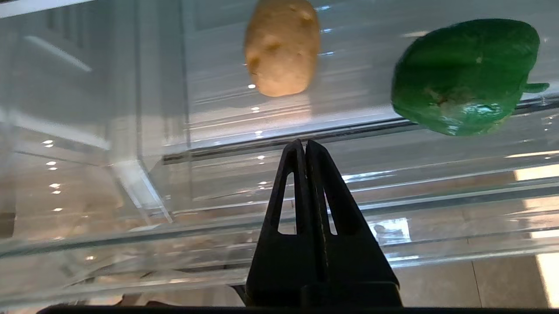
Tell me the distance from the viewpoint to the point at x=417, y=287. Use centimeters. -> 93.9 centimeters
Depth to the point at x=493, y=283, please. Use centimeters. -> 90.7 centimeters
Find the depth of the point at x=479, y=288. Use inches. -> 35.9 inches
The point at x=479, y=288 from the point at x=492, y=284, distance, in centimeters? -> 4.3 centimeters
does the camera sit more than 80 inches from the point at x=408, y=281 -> No
